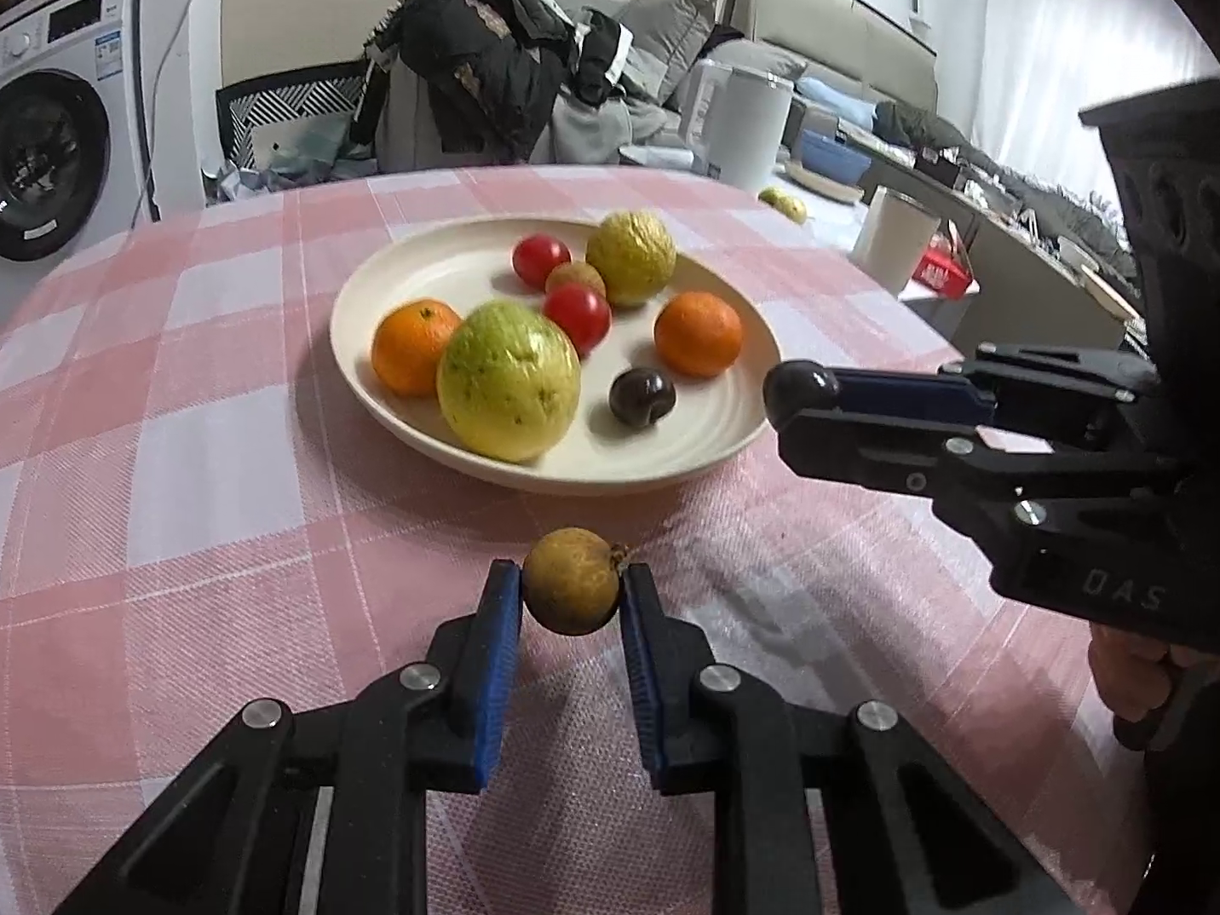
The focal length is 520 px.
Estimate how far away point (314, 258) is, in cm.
27.2
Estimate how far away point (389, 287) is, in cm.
23.1
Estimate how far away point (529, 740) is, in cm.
11.9
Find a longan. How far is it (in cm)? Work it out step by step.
Pixel: (572, 591)
Edges: (565, 636), (577, 527)
Size in pixels = sqrt((577 - 565)^2 + (636 - 527)^2) = 110 px
Real size: about 2.5 cm
Distance from the camera = focal length * real size / size in pixels = 520 * 2.5 / 110 = 11.8 cm
